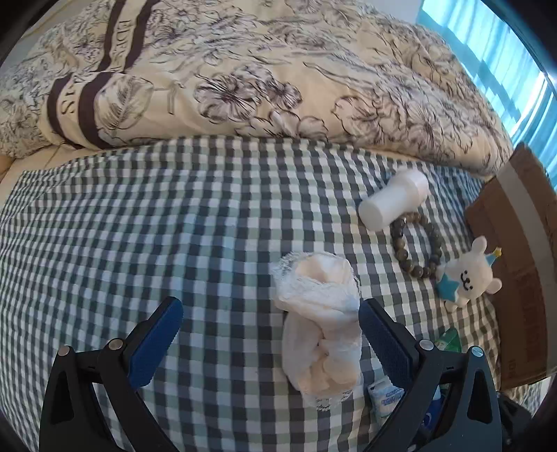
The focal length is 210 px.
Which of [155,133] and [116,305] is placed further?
[155,133]

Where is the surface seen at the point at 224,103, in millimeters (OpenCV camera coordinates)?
(-48, -144, 191)

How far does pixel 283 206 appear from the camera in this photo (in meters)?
0.19

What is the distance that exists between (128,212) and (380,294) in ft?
0.79

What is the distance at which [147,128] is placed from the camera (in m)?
0.19

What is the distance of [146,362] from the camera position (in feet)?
0.21

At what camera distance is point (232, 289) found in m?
0.15

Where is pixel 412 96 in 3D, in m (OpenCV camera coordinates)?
(0.206, -0.206, 0.207)

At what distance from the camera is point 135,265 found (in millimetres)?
152

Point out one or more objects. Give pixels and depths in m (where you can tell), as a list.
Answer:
- checked cloth (174, 226): 0.174 m
- floral duvet (278, 69): 0.200 m
- box (515, 243)
- bottle (393, 200): 0.178 m

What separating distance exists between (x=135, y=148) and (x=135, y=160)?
22 mm

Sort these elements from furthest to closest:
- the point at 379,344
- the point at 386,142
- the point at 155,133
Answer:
the point at 386,142
the point at 155,133
the point at 379,344

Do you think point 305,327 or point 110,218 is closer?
point 305,327

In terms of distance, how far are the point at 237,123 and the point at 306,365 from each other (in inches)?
8.91

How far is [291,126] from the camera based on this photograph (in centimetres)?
21.3

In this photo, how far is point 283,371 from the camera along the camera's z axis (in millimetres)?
124

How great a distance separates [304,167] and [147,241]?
0.17 m

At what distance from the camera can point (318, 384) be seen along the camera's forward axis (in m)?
0.10
